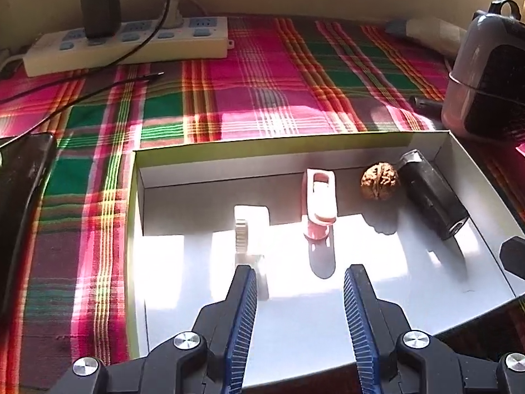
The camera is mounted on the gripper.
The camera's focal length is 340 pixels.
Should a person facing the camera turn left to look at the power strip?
no
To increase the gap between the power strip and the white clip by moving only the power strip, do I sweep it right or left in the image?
left
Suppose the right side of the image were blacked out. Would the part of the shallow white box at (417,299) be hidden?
yes
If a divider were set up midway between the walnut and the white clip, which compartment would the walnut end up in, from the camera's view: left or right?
right
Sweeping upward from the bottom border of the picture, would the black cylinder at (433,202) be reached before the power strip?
yes
